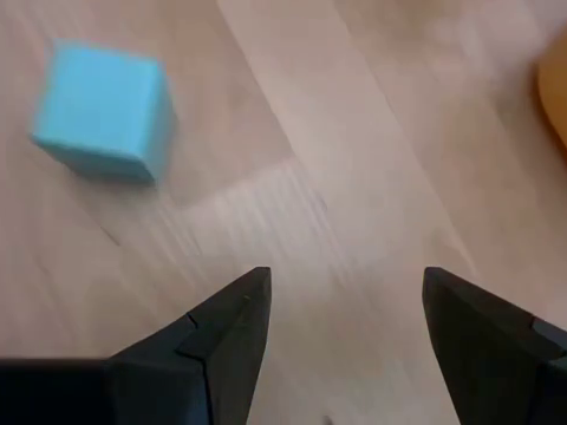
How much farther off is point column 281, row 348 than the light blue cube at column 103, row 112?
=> 0.9 in
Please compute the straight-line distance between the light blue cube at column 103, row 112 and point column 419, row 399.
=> 5.6 in
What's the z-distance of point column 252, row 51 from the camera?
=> 6.0 in
